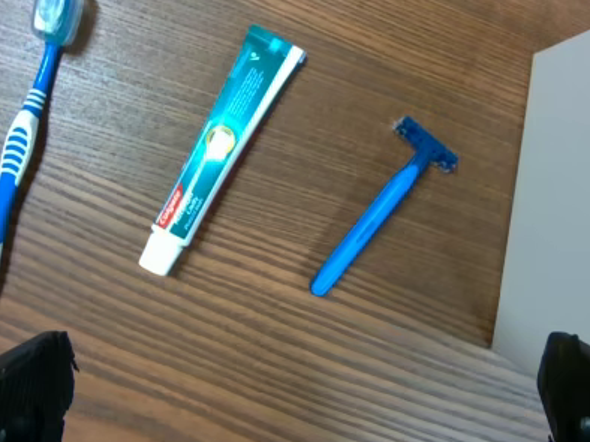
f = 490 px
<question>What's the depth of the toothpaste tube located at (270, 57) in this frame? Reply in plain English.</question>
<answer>Looks like 26.5 centimeters.</answer>
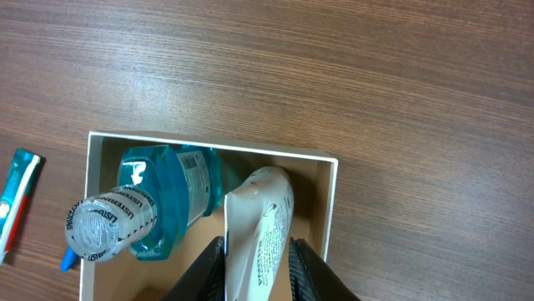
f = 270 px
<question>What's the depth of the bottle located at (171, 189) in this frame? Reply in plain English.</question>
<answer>Looks like 16.8 centimeters.</answer>
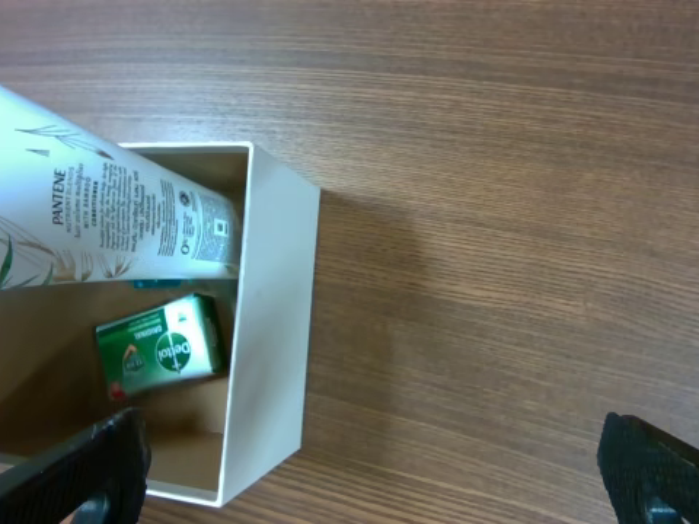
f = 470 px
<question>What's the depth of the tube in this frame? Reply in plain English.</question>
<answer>Looks like 17.7 centimeters.</answer>
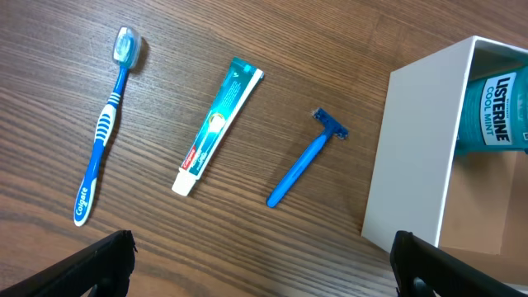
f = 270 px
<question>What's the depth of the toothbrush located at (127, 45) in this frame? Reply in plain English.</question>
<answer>Looks like 23.5 centimeters.</answer>
